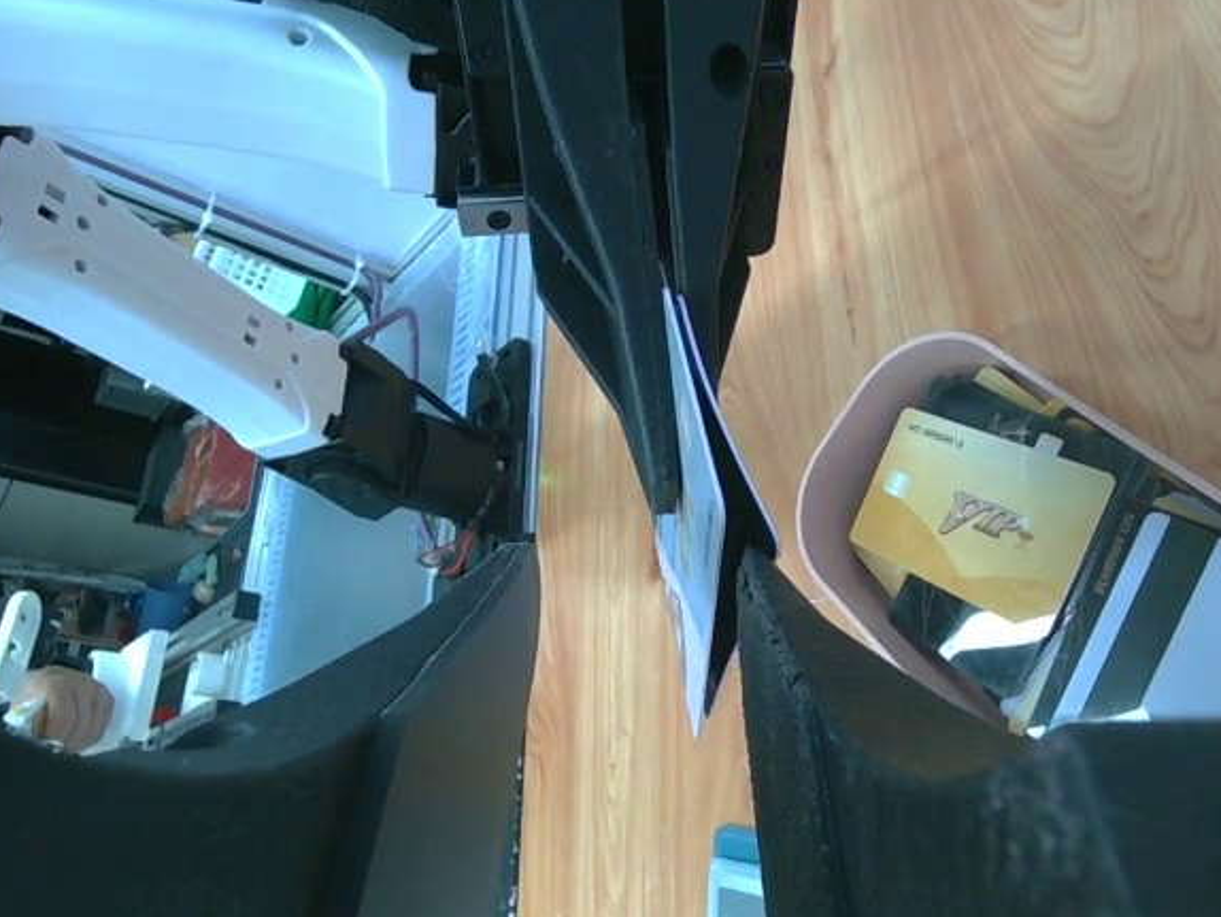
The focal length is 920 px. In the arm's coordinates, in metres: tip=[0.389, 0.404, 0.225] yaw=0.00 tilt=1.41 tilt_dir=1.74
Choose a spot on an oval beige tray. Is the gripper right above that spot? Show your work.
Oval beige tray: at (930, 352)
Where the gripper would land: (1135, 719)
Gap right in the picture ≈ -0.027 m
Gap up in the picture ≈ 0.126 m
Picture right, in the arm's axes = (cos(yaw), sin(yaw)) = (cos(0.00), sin(0.00)) = (1.000, 0.000)
Picture up, in the arm's axes = (-sin(yaw), cos(yaw)) = (0.000, 1.000)
Move = gap right · picture right + gap up · picture up = -0.027 · (1.000, 0.000) + 0.126 · (0.000, 1.000) = (-0.027, 0.126) m
New position = tip + move = (0.389, 0.404) + (-0.027, 0.126) = (0.362, 0.530) m
Distance to move = √((-0.027)² + 0.126²) = 0.129 m
Lined up (within 0.02 m)? 0.129 ≥ 0.02, so no
